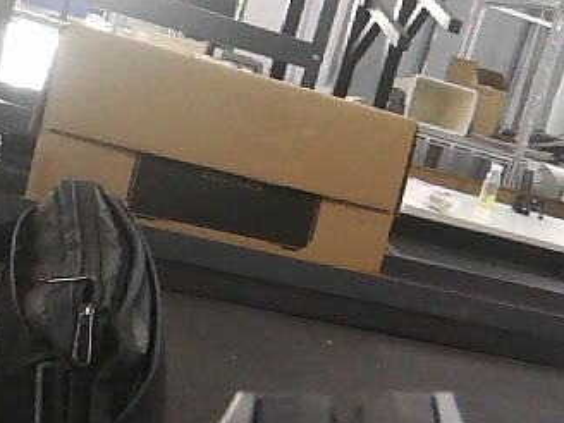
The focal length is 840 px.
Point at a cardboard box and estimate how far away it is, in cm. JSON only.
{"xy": [219, 148], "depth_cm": 111.4}
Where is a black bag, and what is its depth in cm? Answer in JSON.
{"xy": [74, 337], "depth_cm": 58.3}
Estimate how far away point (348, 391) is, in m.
0.940
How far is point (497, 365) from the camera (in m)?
1.200
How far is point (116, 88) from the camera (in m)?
1.060
